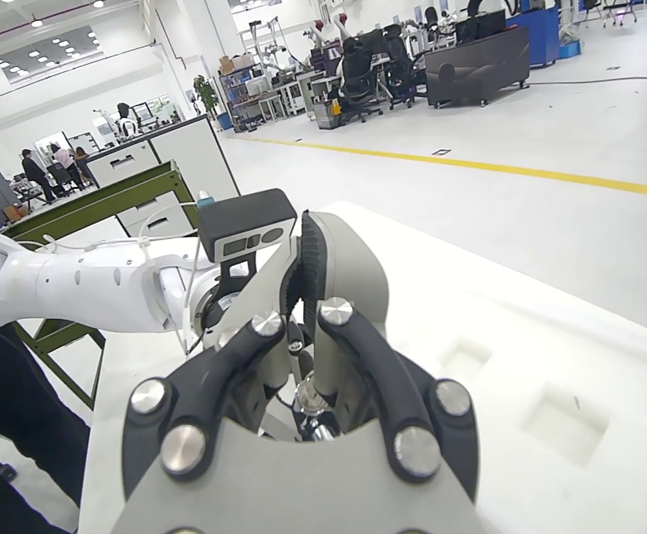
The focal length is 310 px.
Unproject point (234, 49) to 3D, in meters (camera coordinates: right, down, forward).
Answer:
(-1.558, -3.690, 4.880)

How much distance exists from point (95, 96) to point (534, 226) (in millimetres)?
7914

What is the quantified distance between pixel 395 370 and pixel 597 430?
26.2 cm

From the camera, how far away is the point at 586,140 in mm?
1997

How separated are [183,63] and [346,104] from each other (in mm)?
3974

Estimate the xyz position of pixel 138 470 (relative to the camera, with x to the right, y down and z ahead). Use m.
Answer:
(-0.036, 0.039, 0.060)

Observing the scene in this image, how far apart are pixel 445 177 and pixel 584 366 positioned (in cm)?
213.1

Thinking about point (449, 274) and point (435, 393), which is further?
point (449, 274)

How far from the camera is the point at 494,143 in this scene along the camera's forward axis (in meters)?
2.412

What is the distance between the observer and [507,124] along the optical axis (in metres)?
2.663

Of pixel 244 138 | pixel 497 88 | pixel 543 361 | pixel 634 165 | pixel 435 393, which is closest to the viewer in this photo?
pixel 435 393

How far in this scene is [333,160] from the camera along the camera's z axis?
3276mm

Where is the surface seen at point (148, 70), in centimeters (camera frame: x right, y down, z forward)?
(-376.2, -415.7, 602.3)

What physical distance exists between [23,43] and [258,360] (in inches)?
352.19

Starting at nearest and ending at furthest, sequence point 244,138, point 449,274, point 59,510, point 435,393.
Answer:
1. point 435,393
2. point 449,274
3. point 59,510
4. point 244,138

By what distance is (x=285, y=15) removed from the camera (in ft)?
20.040

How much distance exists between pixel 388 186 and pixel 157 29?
6659mm

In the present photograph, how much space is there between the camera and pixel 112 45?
5.783 metres

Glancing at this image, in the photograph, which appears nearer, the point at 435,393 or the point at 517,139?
the point at 435,393

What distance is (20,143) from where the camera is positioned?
18.072ft

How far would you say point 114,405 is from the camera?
0.442 meters

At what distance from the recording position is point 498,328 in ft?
1.069

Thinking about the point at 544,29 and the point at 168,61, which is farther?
the point at 168,61
